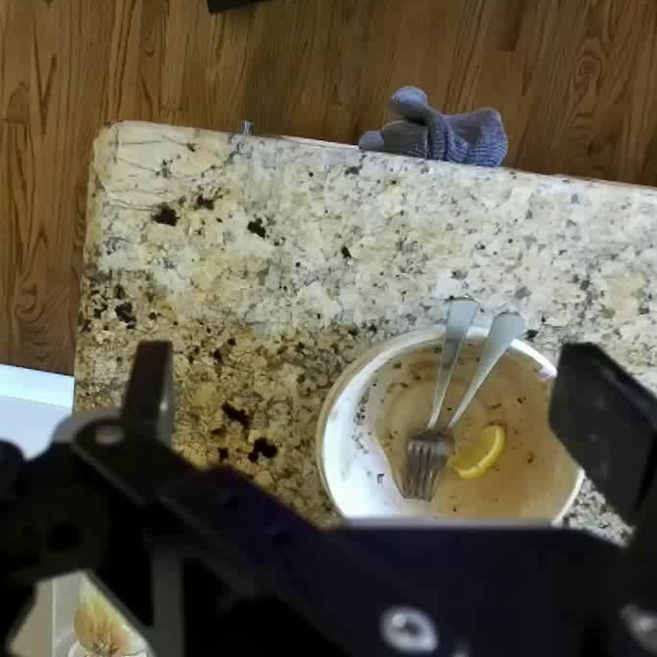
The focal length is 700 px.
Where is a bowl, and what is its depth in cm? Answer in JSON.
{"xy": [377, 403], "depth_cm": 61.2}
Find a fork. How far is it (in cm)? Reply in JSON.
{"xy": [428, 447], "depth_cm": 61.2}
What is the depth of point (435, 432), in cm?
61.2
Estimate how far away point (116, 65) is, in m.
1.480
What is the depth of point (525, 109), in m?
1.394
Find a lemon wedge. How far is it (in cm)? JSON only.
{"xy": [475, 456], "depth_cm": 61.2}
